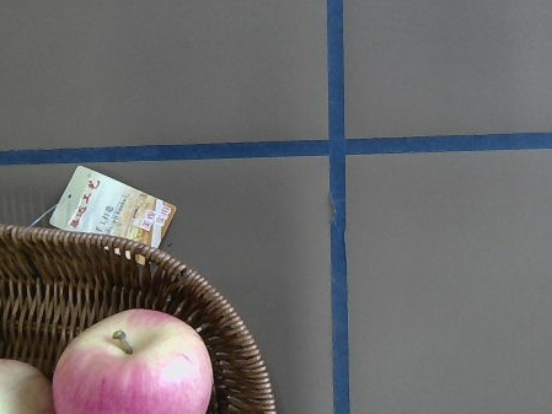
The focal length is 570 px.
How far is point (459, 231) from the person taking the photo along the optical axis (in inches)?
13.60

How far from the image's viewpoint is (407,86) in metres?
0.349

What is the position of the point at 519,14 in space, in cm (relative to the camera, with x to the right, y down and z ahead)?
(14.9, -11.8, 33.8)

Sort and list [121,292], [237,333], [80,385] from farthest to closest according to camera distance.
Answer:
[121,292], [237,333], [80,385]

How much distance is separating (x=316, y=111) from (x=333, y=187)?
0.049 meters

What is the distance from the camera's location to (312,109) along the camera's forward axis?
35.8 centimetres

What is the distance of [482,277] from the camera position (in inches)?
13.53

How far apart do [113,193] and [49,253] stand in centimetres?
5.3

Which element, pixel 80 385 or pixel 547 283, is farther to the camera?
pixel 547 283

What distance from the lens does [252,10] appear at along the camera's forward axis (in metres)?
0.363

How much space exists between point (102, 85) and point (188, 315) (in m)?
0.159

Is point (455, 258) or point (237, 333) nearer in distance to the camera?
point (237, 333)

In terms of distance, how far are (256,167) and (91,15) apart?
14.8 cm

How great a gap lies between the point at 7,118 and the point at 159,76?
0.348 ft

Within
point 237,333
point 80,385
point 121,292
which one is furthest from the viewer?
point 121,292

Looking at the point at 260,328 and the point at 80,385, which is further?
the point at 260,328

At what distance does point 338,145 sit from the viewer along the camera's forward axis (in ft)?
1.168

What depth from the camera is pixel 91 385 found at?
288 mm

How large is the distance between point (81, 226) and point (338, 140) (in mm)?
170

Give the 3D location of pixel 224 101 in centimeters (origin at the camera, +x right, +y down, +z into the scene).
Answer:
(-3.3, -6.8, 36.6)

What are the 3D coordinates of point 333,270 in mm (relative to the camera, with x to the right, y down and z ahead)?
(37, 40, 357)

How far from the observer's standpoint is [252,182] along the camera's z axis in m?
0.364

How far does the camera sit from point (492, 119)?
1.120 ft
